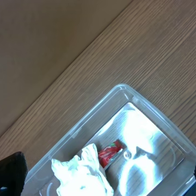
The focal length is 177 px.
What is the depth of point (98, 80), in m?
0.423
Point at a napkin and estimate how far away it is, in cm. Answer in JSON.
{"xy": [81, 171], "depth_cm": 32.7}
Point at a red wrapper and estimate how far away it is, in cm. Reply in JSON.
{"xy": [110, 152], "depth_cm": 35.7}
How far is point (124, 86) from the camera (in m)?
0.295
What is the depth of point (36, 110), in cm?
44.6
